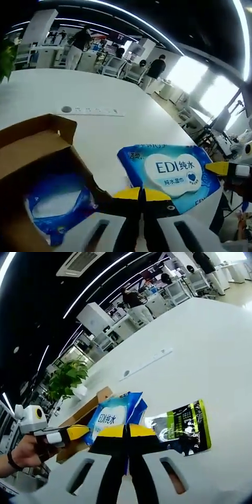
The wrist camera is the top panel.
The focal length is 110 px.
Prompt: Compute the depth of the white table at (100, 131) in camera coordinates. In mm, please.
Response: Its depth is about 355 mm.

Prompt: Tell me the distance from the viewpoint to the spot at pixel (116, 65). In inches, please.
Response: The depth is 91.2 in.

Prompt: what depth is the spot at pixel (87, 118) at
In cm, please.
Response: Roughly 38.1 cm from the viewpoint.

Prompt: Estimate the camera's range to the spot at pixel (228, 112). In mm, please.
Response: 634 mm, roughly.

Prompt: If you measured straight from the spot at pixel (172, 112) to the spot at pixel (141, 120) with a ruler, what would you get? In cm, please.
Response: Close to 321.0 cm.

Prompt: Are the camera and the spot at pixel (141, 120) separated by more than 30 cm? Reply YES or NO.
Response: YES.

